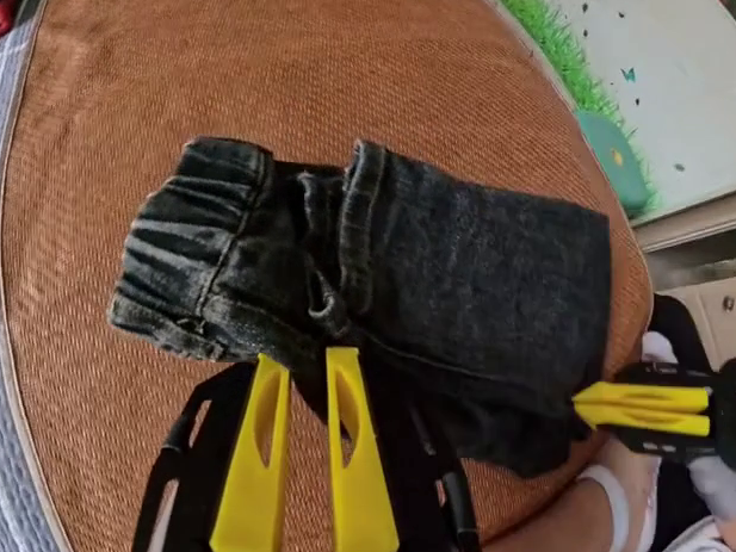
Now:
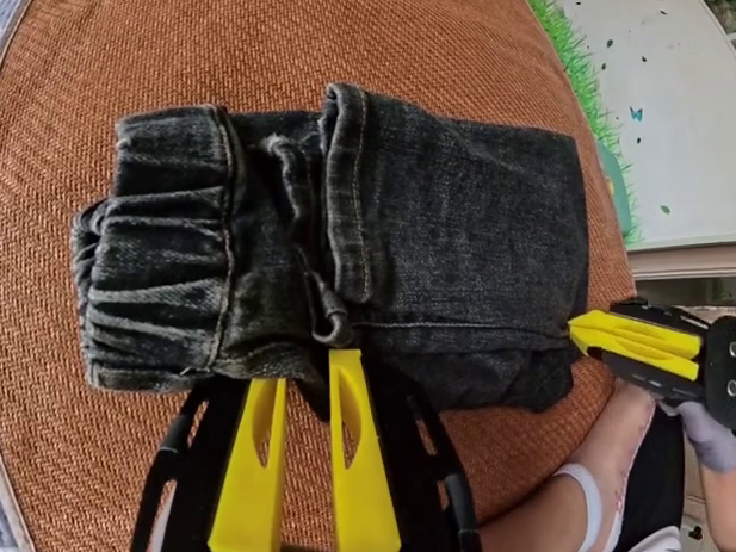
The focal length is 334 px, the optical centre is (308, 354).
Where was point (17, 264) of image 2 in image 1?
[49, 356]
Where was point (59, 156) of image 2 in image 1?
[66, 267]
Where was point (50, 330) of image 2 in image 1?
[82, 405]
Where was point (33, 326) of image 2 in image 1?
[69, 402]
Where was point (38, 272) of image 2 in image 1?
[66, 361]
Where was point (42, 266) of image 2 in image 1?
[68, 356]
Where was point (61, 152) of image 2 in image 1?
[67, 263]
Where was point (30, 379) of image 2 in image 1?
[71, 443]
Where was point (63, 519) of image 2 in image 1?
[106, 551]
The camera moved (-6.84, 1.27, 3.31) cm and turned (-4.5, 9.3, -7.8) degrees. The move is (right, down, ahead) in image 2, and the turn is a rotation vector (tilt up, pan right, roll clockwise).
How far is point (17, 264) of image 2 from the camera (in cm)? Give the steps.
Match in image 1: (49, 356)
Lens distortion: too large to triangulate
Estimated depth ≈ 18.4 cm
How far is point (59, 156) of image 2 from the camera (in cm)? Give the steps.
Match in image 1: (66, 267)
Lens distortion: too large to triangulate
Estimated depth ≈ 18.4 cm
